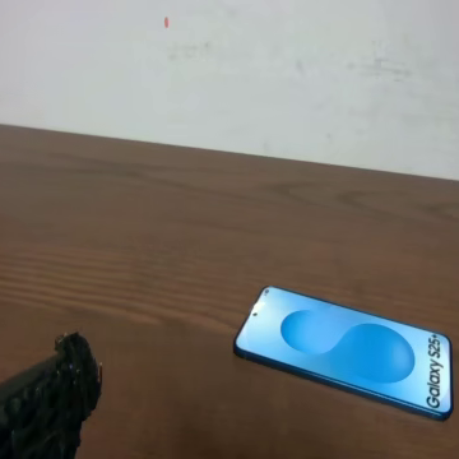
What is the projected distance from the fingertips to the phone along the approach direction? ~6.5 inches.
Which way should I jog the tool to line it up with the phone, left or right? Right.
